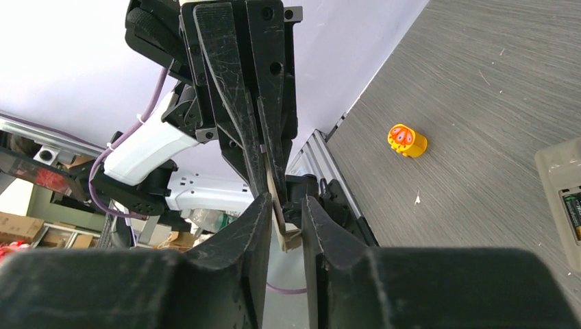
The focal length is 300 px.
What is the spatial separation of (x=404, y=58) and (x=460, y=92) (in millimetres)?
185

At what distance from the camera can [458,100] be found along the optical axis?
0.461 metres

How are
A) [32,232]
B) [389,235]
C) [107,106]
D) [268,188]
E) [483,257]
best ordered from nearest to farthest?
[483,257], [268,188], [389,235], [107,106], [32,232]

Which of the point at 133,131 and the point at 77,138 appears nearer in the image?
the point at 133,131

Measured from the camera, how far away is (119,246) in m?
0.644

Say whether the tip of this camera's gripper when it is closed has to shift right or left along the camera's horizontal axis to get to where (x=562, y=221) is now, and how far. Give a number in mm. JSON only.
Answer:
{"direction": "right", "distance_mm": 266}

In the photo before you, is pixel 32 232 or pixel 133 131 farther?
pixel 32 232

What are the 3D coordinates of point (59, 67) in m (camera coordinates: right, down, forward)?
(-0.491, -0.207, 0.618)

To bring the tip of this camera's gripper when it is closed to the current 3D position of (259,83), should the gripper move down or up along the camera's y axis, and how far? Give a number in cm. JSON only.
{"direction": "up", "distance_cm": 6.5}

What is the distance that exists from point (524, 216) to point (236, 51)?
35.6cm

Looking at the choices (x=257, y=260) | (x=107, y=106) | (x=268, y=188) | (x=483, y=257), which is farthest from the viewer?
(x=107, y=106)

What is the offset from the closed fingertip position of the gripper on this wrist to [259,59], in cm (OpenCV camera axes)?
(-1.7, -8.0, 2.7)

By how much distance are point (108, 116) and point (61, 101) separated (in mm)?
96

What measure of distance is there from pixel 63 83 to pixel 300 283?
67.5 centimetres

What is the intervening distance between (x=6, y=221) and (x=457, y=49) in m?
4.667

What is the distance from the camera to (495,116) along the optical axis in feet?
1.318

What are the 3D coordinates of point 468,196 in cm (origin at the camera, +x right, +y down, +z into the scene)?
(23.6, 4.1, 39.5)

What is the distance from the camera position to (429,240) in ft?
1.379

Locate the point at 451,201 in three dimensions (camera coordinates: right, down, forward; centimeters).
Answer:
(22.3, 5.1, 41.2)

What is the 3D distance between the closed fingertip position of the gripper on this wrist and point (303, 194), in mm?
371

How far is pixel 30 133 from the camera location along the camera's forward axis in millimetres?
669

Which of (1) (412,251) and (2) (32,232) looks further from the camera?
(2) (32,232)

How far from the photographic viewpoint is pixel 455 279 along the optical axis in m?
0.032

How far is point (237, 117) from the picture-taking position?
17.1 centimetres

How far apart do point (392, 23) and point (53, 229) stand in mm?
4595

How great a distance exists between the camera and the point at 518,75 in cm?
39.3

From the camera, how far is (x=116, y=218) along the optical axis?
2.154 feet
